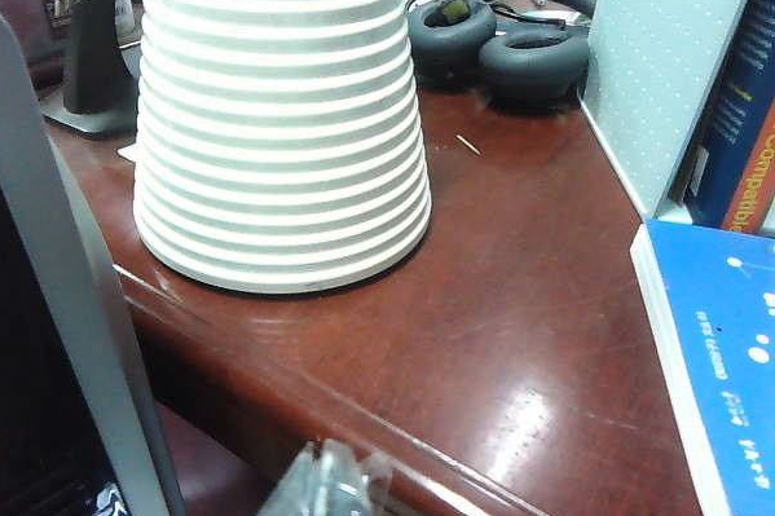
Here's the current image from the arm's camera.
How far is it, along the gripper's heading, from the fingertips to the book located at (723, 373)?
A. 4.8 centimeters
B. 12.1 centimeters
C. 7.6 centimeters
B.
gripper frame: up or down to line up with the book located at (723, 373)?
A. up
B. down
B.
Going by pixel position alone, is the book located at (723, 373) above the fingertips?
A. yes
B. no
A.
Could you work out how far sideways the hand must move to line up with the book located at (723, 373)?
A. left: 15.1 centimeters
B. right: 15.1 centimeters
B.
